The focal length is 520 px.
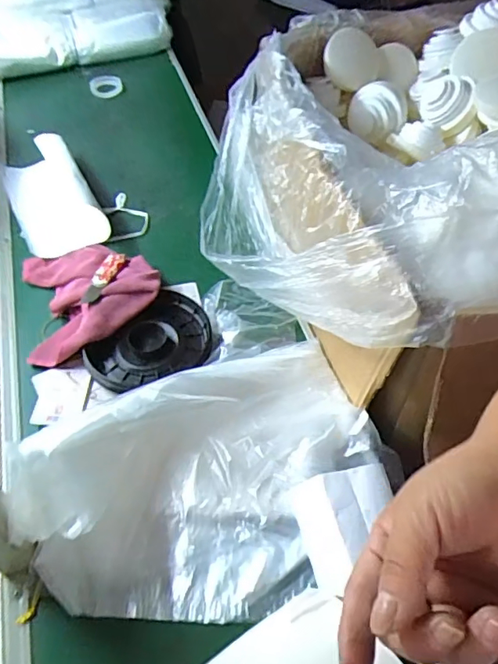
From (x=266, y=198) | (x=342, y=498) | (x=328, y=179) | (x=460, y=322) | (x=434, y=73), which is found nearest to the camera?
(x=460, y=322)

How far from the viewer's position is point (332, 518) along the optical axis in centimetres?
45.0

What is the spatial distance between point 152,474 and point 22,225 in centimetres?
42.9

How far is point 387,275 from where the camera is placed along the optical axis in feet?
1.44

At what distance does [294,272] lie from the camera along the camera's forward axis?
1.655 feet

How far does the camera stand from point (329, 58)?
818 mm

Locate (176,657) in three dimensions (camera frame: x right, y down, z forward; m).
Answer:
(-0.058, 0.259, 0.415)

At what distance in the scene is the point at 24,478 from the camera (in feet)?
1.37

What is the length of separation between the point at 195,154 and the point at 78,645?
2.273 feet

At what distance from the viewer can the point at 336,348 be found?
568 millimetres

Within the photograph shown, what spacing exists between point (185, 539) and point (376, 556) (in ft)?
0.82

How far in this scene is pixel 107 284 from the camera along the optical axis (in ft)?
2.03

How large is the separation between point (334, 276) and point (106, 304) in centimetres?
27.4

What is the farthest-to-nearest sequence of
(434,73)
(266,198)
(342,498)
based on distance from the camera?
(434,73) → (266,198) → (342,498)

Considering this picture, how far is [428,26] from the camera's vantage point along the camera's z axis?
0.84 meters

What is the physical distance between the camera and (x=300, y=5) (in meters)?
2.26

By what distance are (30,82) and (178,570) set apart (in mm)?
942

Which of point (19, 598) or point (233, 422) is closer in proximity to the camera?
point (19, 598)

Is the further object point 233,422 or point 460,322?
point 233,422

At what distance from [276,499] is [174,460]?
0.343 ft

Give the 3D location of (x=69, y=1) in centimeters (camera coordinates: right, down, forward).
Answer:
(-37.3, -68.7, 108.1)

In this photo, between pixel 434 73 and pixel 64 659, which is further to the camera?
pixel 434 73

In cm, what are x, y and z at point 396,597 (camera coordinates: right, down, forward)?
(6.4, 11.5, 22.5)
